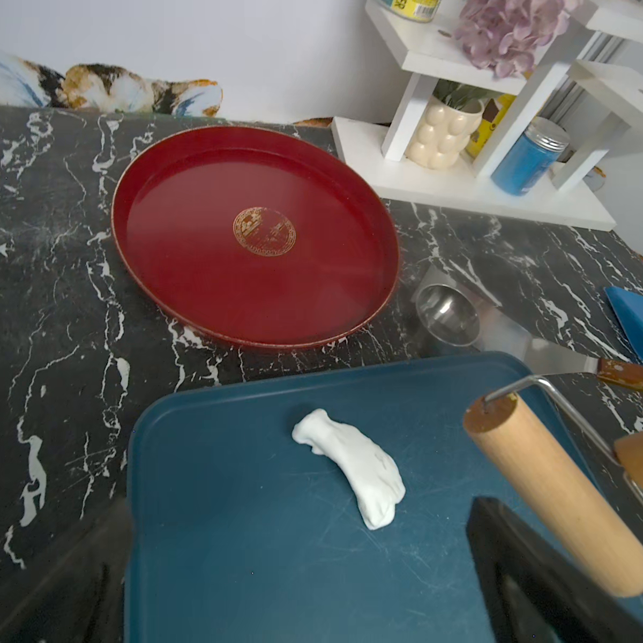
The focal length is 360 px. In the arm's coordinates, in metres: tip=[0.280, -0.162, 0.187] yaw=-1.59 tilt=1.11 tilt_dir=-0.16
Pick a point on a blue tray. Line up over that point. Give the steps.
Blue tray: at (258, 556)
Spot straight below the gripper: (231, 559)
Error right in the picture ≈ 0.018 m
Error up in the picture ≈ 0.001 m
Picture right, in the arm's axes = (cos(yaw), sin(yaw)) = (cos(-1.59), sin(-1.59)) = (-0.019, -1.000)
Picture up, in the arm's axes = (-sin(yaw), cos(yaw)) = (1.000, -0.019)
Move = error right × picture right + error up × picture up = 0.018 × (-0.019, -1.000) + 0.001 × (1.000, -0.019) = (0.001, -0.018) m
New position = tip + move = (0.280, -0.162) + (0.001, -0.018) = (0.281, -0.180) m
Length of the move = √(0.001² + (-0.018)²) = 0.018 m
Lined up to begin with (within 0.02 m)? 0.018 < 0.02, so yes
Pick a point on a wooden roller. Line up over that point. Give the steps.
Wooden roller: at (504, 427)
Spot straight below the gripper: (231, 559)
Error right in the picture ≈ 0.089 m
Error up in the picture ≈ 0.036 m
Picture right, in the arm's axes = (cos(yaw), sin(yaw)) = (cos(-1.59), sin(-1.59)) = (-0.019, -1.000)
Picture up, in the arm's axes = (-sin(yaw), cos(yaw)) = (1.000, -0.019)
Move = error right × picture right + error up × picture up = 0.089 × (-0.019, -1.000) + 0.036 × (1.000, -0.019) = (0.034, -0.090) m
New position = tip + move = (0.280, -0.162) + (0.034, -0.090) = (0.314, -0.252) m
Length of the move = √(0.034² + (-0.090)²) = 0.096 m
Lined up to begin with (within 0.02 m)? 0.096 ≥ 0.02, so no
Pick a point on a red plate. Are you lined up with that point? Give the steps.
Red plate: at (254, 233)
Spot straight below the gripper: (231, 559)
Error right in the picture ≈ -0.006 m (measured in the arm's xy plane; from this camera angle, the point appears right of the landing spot)
Error up in the picture ≈ 0.285 m
Picture right, in the arm's axes = (cos(yaw), sin(yaw)) = (cos(-1.59), sin(-1.59)) = (-0.019, -1.000)
Picture up, in the arm's axes = (-sin(yaw), cos(yaw)) = (1.000, -0.019)
Move = error right × picture right + error up × picture up = -0.006 × (-0.019, -1.000) + 0.285 × (1.000, -0.019) = (0.285, 0.001) m
New position = tip + move = (0.280, -0.162) + (0.285, 0.001) = (0.565, -0.161) m
Length of the move = √(0.285² + 0.001²) = 0.285 m
Lined up (within 0.02 m)? 0.285 ≥ 0.02, so no
